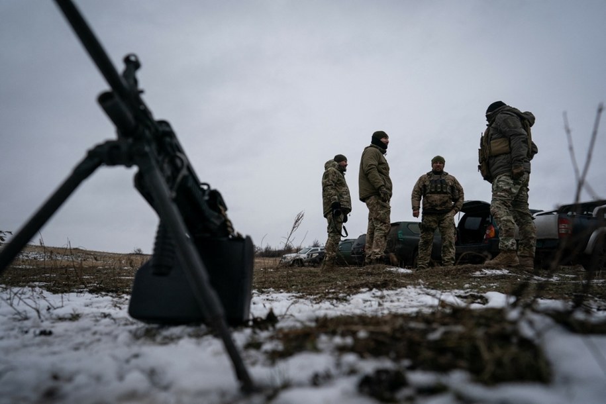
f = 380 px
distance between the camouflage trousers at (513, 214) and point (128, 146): 14 feet
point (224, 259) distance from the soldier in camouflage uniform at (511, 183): 12 feet
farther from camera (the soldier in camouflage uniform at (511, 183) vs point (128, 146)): the soldier in camouflage uniform at (511, 183)
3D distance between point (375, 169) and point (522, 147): 6 feet
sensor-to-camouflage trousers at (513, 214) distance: 14 feet
